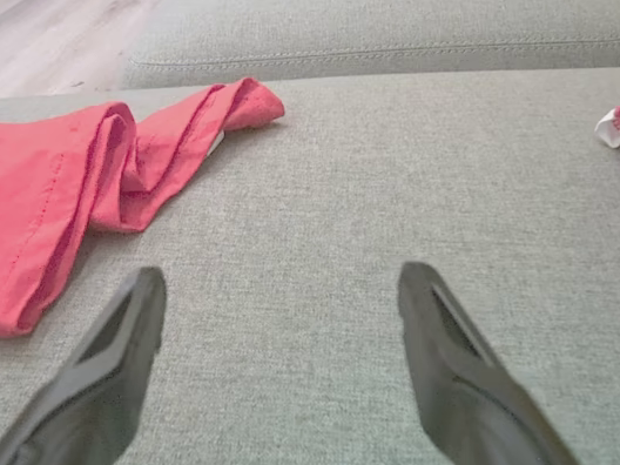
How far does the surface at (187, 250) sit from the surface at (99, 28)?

1714 mm

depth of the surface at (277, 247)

228 mm

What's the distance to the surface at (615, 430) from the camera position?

164 mm

